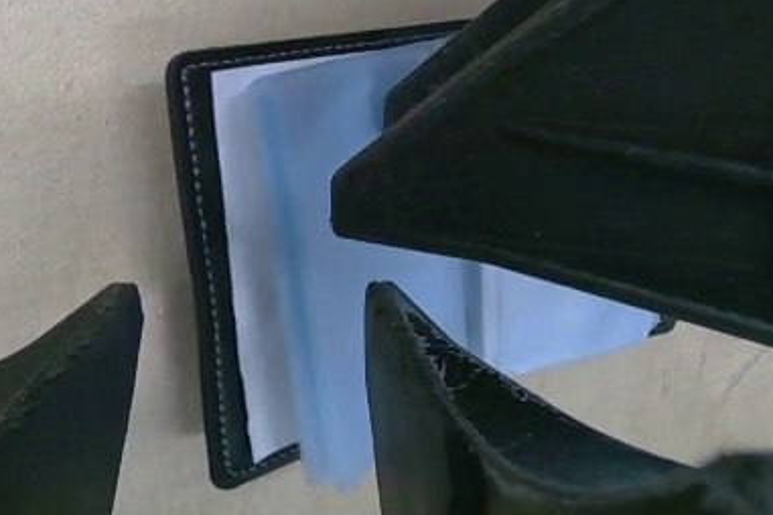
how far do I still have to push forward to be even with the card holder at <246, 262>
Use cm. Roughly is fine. I'd say 3 centimetres.
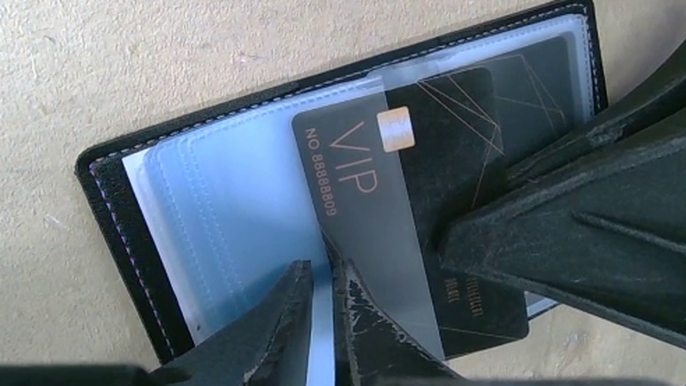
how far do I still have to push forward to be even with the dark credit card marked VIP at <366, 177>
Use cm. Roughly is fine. I'd say 2 centimetres.
